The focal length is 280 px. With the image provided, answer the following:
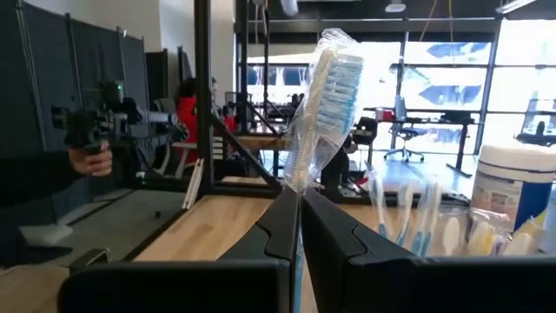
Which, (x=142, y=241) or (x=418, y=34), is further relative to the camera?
(x=418, y=34)

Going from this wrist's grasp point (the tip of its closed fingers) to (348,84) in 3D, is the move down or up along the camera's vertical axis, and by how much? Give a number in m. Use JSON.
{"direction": "up", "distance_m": 0.043}

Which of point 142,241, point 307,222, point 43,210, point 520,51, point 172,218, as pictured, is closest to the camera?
point 307,222

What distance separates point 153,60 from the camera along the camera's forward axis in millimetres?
3691

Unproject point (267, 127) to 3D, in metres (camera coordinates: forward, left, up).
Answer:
(2.054, 0.068, 0.193)

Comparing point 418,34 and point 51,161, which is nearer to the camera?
point 51,161

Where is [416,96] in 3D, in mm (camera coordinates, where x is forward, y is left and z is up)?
(4344, -2161, 894)

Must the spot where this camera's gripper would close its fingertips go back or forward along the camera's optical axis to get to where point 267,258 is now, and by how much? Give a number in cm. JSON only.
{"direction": "back", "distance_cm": 5.1}

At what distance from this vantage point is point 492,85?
13.261ft

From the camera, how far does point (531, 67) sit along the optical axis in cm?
386.1

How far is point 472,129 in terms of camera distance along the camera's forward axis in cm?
420.9

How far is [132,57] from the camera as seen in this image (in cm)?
339.2

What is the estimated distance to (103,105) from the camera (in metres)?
0.75

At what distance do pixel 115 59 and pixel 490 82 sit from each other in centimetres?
497.3

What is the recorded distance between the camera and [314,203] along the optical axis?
0.09 m

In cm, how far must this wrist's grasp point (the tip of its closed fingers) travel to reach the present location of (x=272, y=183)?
69.7

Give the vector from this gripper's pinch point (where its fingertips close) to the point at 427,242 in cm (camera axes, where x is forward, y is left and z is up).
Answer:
(25.3, -18.5, -9.5)

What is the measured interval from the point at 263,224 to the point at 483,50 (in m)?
5.14

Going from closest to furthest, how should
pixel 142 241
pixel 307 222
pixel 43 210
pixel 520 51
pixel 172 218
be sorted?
pixel 307 222, pixel 142 241, pixel 172 218, pixel 43 210, pixel 520 51

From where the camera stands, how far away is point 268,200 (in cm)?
78.5

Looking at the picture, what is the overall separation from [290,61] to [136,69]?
6.984 feet

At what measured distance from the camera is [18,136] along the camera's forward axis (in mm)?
2172

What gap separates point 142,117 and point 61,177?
27.2 centimetres

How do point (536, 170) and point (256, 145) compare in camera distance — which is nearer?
point (536, 170)

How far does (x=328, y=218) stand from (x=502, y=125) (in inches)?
204.45

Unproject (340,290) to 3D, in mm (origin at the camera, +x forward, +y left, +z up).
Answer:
(65, -15, -32)

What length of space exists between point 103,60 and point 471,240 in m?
3.54
